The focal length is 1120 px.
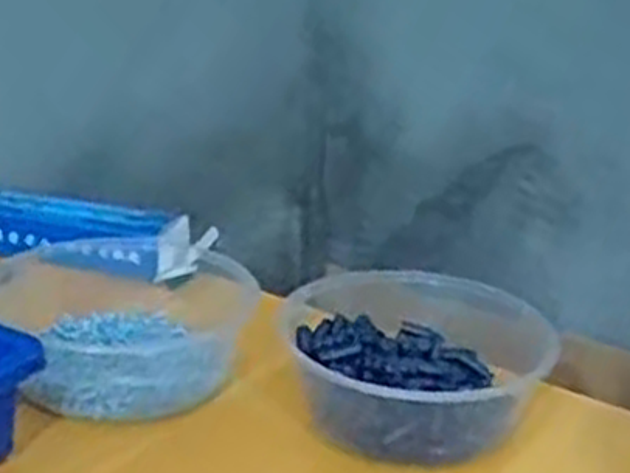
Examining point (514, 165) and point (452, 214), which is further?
point (452, 214)

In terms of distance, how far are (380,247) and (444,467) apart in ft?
2.321

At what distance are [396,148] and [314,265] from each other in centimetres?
16.2

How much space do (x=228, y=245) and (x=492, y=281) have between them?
0.929 feet

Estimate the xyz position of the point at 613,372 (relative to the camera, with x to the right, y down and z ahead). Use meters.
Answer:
(0.276, 0.126, 1.021)

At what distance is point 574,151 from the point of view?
984 millimetres

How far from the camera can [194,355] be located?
24.55 inches

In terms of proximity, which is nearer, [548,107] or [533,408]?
[533,408]

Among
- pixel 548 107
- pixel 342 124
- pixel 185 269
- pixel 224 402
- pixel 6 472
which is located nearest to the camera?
pixel 6 472

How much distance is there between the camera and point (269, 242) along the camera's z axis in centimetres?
118.9

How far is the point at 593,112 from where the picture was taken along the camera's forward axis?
3.009 ft

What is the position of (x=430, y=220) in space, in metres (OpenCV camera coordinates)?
(0.123, -0.017, 1.194)

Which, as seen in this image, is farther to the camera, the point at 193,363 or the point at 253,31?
the point at 253,31

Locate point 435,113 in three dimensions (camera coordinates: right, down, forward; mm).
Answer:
(115, -117, 1068)

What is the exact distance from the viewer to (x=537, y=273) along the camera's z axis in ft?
3.756

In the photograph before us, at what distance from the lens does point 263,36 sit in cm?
108.5

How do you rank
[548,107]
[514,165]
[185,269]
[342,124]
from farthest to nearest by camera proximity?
1. [342,124]
2. [514,165]
3. [548,107]
4. [185,269]

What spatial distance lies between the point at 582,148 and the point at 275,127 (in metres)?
0.354

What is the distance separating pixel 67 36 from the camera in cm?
103.0

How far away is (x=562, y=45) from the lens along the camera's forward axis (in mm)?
863

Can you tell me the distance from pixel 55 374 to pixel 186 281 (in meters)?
0.188

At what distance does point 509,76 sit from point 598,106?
8.9cm

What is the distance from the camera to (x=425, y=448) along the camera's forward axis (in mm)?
547
